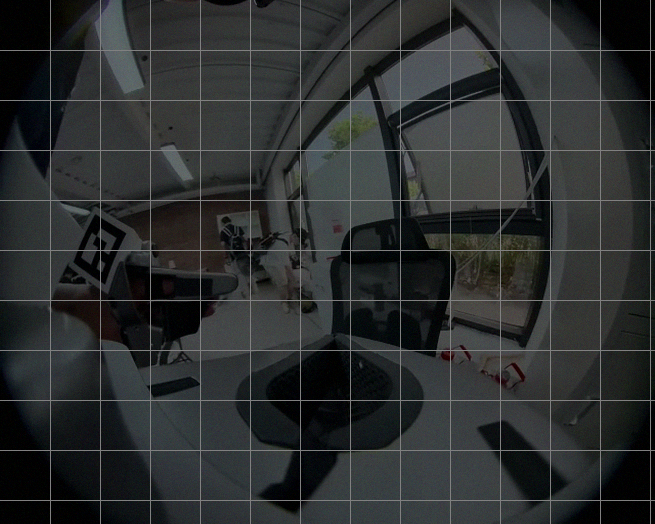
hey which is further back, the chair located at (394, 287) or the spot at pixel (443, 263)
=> The chair located at (394, 287)
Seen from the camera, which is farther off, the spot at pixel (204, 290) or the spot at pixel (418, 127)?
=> The spot at pixel (418, 127)
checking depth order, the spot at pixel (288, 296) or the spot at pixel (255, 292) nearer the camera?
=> The spot at pixel (288, 296)
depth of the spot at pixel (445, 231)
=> 0.825 m
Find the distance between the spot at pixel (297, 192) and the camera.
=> 2.586 m
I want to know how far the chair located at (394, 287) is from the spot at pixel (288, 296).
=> 2.099 m
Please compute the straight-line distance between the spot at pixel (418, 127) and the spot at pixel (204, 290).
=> 1.440 m
